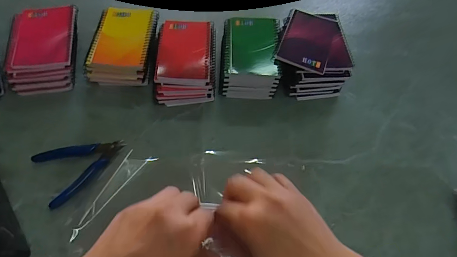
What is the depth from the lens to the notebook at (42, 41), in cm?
51.9
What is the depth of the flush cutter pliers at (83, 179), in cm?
44.7
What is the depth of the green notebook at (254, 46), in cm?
51.6
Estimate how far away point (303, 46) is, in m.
0.522
